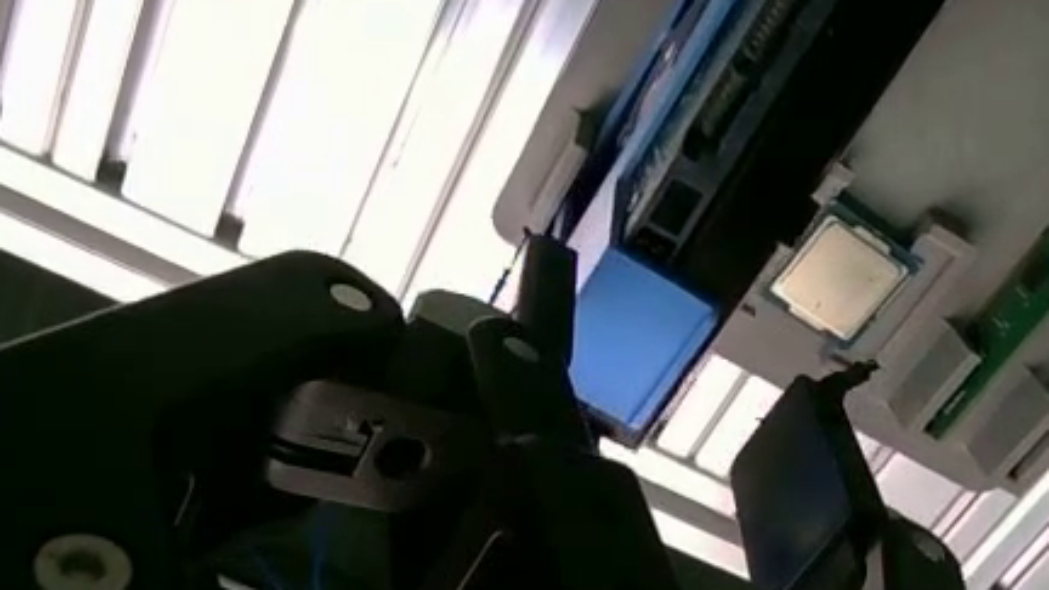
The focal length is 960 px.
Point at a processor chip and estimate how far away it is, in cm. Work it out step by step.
Location: (838, 278)
Opposite edges: (804, 321), (874, 237)
Size in pixels = sqrt((874 - 804)**2 + (321 - 237)**2) = 109 px
Actual size ~ 3.3 cm
Depth = focal length * actual size / size in pixels = 960 * 3.3 / 109 = 29.1 cm
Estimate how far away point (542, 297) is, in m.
0.133
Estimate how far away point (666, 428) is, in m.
0.348
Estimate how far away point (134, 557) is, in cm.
6.6
